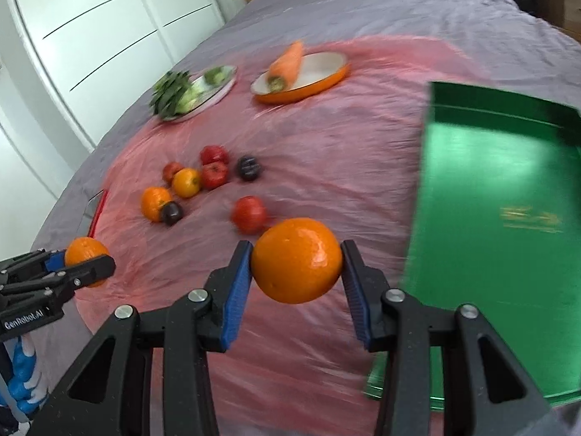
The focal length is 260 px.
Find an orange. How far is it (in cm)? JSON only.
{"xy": [297, 257], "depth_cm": 10.0}
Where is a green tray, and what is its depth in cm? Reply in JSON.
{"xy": [491, 157], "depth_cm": 19.4}
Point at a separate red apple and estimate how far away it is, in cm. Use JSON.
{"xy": [214, 174], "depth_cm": 28.1}
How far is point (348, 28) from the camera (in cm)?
55.6
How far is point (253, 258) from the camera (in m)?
0.11
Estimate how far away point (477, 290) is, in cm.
12.9
